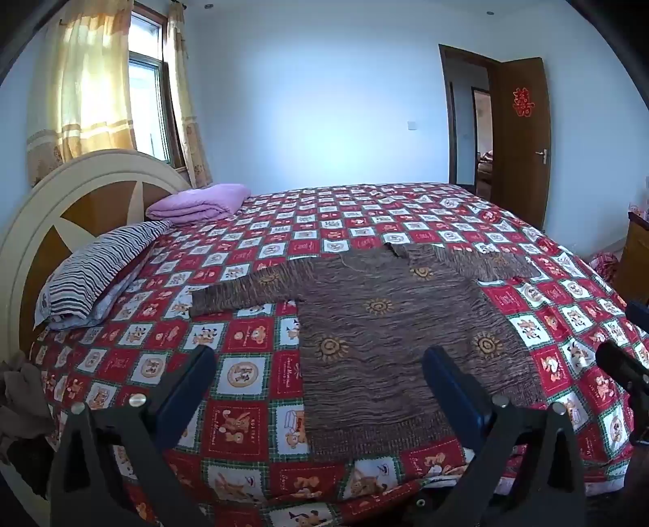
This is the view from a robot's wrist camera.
Q1. What's the spatial distance between point 378,348 and the folded lilac blanket near 198,202?
A1. 1.1 m

Q2. If I'm looking through this camera, how far away is the folded lilac blanket near 198,202?
A2. 1.1 m

Q3. Give me the depth of point 303,164.
A3. 2.2 m

Q4. Could you tell me how far apart point 383,129 and point 303,164 really are?
A4. 0.9 m

Q5. For this image, is point 424,180 less than 1 m away from the camera?
A5. no

Q6. How far does point 378,348 lie from the point of view of this shot?
A6. 0.4 m

Q7. delta depth point 521,191 vs point 229,403?
A7. 1.6 m

